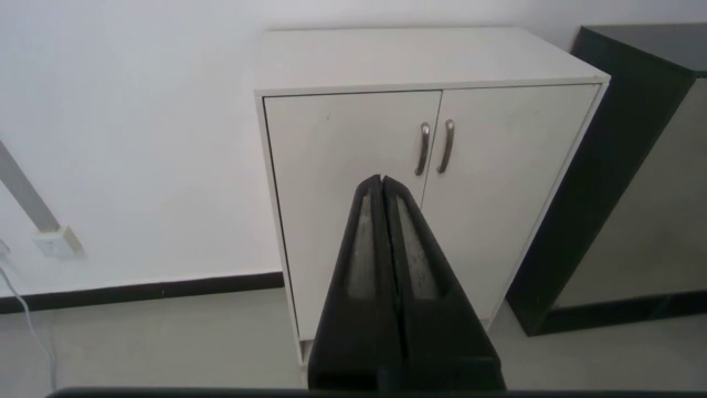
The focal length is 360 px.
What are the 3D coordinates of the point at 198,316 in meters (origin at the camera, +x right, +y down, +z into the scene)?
(-0.440, 0.321, 1.020)

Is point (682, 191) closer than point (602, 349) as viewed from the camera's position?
Yes

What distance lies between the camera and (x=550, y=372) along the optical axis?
963 mm

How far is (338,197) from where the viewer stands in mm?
559

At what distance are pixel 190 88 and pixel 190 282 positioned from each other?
575mm

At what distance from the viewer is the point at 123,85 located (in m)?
0.674

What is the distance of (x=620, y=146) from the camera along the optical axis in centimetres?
66.2

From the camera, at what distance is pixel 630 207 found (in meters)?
0.704

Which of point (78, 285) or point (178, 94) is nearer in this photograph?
point (178, 94)

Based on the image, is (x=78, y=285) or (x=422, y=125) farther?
(x=78, y=285)

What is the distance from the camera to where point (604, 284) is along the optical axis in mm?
896

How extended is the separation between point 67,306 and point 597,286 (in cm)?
142.0

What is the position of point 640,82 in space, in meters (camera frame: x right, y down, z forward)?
(0.487, -0.205, 0.612)

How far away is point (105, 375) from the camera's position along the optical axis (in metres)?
0.914

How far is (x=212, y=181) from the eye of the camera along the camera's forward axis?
0.832m

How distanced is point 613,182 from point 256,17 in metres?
0.725

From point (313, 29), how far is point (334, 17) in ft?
0.143
